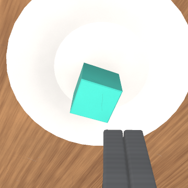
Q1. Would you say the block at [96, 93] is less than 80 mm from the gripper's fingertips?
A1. yep

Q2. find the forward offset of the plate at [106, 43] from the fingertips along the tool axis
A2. 84 mm

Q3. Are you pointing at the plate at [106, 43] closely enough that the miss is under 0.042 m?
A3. yep

